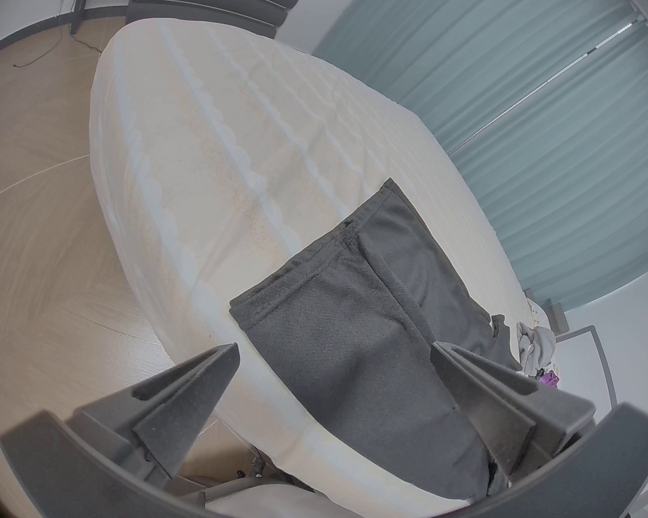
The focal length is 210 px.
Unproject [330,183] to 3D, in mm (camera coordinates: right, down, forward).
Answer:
(6, -82, 218)

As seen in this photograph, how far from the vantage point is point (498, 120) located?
0.951 m

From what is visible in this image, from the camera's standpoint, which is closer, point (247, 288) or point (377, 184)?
point (247, 288)

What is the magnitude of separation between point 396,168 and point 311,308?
329mm

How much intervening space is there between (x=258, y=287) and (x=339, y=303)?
6.1 centimetres

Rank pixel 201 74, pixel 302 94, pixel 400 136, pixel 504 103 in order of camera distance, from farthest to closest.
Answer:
pixel 504 103, pixel 400 136, pixel 302 94, pixel 201 74

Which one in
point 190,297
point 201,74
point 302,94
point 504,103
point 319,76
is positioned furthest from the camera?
point 504,103

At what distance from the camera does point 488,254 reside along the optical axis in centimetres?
61.1

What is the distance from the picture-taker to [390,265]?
213mm

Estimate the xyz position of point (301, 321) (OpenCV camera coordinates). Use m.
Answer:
(-0.015, 0.041, 0.134)

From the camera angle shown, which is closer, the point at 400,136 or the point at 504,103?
the point at 400,136

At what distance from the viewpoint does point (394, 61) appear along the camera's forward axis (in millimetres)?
1158

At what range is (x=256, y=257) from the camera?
0.141m

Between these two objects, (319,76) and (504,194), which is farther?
(504,194)

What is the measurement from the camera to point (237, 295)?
0.413 ft

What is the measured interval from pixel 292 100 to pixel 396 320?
0.307 m

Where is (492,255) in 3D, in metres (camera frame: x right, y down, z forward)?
(0.642, -0.005, 0.658)

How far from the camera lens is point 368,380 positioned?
0.454 ft

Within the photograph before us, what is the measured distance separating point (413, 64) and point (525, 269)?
182.8cm

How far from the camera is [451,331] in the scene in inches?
9.45

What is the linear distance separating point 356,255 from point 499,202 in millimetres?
1641

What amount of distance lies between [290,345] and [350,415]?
0.064 meters

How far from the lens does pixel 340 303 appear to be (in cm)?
15.5
